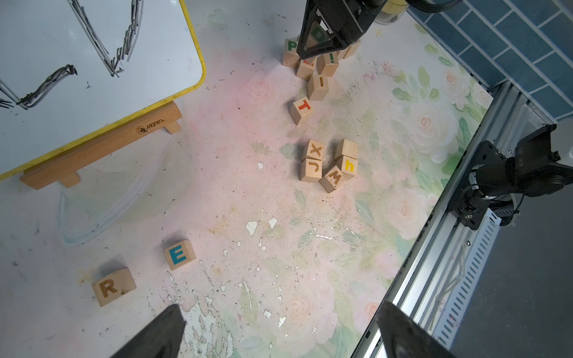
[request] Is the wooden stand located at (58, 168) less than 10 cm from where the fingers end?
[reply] no
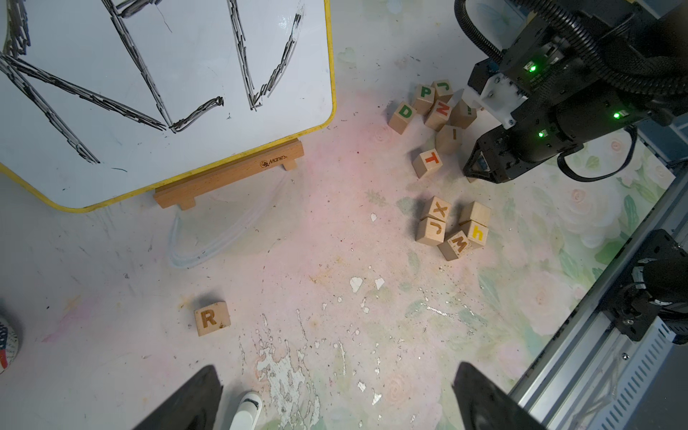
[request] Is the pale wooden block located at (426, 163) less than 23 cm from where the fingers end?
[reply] no
